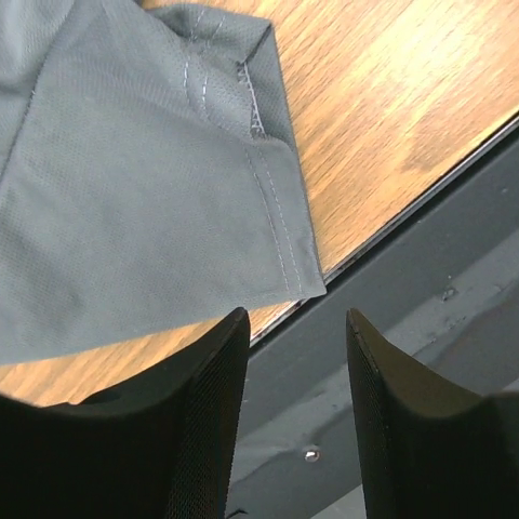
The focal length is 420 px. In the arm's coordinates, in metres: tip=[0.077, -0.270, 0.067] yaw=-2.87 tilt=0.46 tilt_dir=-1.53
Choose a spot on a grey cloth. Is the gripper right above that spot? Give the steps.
Grey cloth: at (135, 204)
Going straight down, the gripper lands at: (286, 259)
Gap right in the picture ≈ -0.065 m
Gap up in the picture ≈ 0.027 m
Picture right, in the arm's axes = (cos(yaw), sin(yaw)) = (cos(-2.87), sin(-2.87)) = (-0.963, -0.268)
Picture up, in the arm's axes = (-sin(yaw), cos(yaw)) = (0.268, -0.963)
Move = gap right * picture right + gap up * picture up = -0.065 * (-0.963, -0.268) + 0.027 * (0.268, -0.963) = (0.070, -0.009) m
Goal = tip + move = (0.077, -0.270) + (0.070, -0.009) = (0.147, -0.279) m
Length of the move = sqrt(0.070^2 + (-0.009)^2) = 0.071 m
Lined up (within 0.02 m)? 0.071 >= 0.02, so no
